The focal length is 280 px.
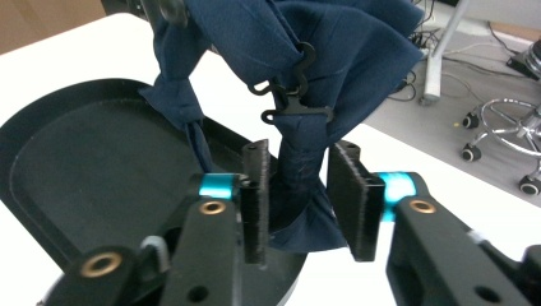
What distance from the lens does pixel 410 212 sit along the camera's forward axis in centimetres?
6.5

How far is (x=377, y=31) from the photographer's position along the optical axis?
0.084 m

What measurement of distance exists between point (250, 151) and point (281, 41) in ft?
0.119

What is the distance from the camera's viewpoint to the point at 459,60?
1.651 m

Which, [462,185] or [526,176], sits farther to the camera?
[526,176]

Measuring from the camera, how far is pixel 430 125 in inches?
50.18

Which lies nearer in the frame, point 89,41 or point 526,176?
point 89,41

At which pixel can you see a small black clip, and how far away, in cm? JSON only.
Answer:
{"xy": [290, 96], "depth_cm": 9.3}

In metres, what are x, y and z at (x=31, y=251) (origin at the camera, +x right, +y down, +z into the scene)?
(-0.178, 0.074, 0.206)

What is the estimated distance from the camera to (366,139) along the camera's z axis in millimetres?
306

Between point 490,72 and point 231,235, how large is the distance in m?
2.041

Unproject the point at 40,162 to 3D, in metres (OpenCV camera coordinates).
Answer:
(-0.215, 0.009, 0.257)

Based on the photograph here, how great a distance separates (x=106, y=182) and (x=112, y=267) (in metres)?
0.228

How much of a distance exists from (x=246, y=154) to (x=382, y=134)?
262 millimetres

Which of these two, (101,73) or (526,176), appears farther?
(526,176)

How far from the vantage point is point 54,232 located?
0.216 m

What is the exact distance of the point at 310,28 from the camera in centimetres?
8.5

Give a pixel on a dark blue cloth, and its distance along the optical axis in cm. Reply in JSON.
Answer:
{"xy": [310, 75], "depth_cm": 9.0}

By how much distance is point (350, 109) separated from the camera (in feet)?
0.315
